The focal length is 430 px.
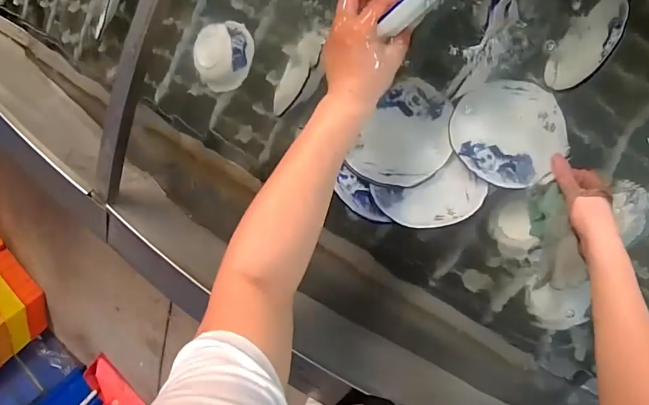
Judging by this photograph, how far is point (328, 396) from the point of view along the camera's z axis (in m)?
0.46

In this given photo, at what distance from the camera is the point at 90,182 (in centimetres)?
49.5

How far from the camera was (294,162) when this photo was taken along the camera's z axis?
0.39 m

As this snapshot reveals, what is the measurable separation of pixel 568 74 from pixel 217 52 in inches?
17.69

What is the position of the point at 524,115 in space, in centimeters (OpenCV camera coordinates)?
(24.1, -10.7, 46.8)

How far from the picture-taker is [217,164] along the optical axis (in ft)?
2.03

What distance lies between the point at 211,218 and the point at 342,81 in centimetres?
32.5

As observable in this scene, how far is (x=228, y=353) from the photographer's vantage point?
26.9 cm

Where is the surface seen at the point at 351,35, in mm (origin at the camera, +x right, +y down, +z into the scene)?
(21, -156, 377)

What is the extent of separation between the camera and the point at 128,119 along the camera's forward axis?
43.8 cm

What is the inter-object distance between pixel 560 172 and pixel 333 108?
0.821 feet

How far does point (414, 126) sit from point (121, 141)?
0.35 m

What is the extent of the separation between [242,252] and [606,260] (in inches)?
13.83

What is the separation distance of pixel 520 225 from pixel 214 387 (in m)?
0.40

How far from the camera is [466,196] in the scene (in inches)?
19.44

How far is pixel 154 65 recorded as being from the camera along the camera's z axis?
57.8cm

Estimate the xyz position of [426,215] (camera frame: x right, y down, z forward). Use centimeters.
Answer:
(12.2, 1.6, 50.2)

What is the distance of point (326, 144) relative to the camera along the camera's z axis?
387 millimetres
